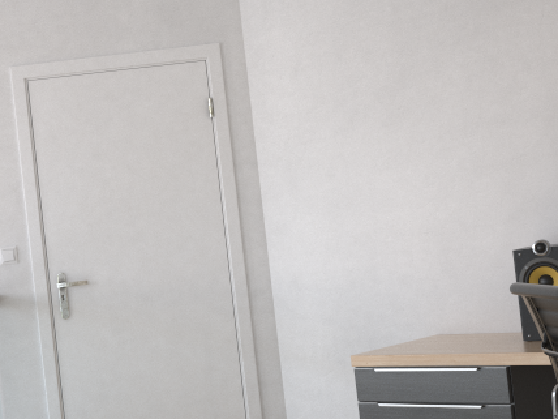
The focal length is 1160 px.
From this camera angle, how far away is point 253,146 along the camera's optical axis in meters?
5.35

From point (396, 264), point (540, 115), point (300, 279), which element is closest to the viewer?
point (540, 115)

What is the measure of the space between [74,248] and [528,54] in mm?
2146

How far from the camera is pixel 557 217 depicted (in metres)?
4.46

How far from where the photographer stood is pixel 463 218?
470cm

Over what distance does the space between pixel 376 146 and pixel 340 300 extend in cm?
69

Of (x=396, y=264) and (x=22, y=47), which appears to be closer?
(x=396, y=264)

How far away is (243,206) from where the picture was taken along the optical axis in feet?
17.5

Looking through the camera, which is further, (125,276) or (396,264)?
(125,276)

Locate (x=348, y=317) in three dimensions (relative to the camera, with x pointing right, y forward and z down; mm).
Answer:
(298, 5075, 469)

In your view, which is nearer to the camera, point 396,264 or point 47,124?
point 396,264

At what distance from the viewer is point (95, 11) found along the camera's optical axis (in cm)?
529

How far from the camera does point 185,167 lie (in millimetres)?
5307

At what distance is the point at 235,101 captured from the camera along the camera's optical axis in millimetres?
5344

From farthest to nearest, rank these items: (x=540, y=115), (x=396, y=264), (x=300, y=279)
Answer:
(x=300, y=279), (x=396, y=264), (x=540, y=115)

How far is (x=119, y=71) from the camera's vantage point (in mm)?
5290

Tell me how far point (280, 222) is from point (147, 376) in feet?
3.05

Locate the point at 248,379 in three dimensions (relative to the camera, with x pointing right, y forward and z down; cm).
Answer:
(-14, 530, 78)

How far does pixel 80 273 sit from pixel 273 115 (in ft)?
3.73

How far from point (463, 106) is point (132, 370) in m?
1.89

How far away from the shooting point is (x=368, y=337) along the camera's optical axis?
16.5 feet

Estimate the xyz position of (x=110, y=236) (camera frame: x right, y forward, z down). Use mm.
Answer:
(-774, 5262, 126)

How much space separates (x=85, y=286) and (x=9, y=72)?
1047 millimetres
